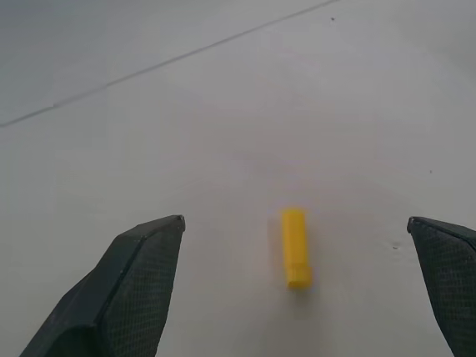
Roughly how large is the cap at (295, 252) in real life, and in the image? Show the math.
Real size ≈ 3.4 cm
Opposite edges: (290, 209), (300, 288)
Apparent size = √((300 − 290)² + (288 − 209)²) = 80 px
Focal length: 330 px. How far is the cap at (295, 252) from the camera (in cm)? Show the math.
Depth = focal length × real size / apparent size = 330 × 3.4 / 80 = 14.0 cm
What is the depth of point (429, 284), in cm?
9.0
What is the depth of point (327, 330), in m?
0.121
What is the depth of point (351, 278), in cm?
13.3
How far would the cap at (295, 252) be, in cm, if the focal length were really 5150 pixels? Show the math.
Depth = focal length × real size / apparent size = 5150 × 3.4 / 80 = 218.9 cm
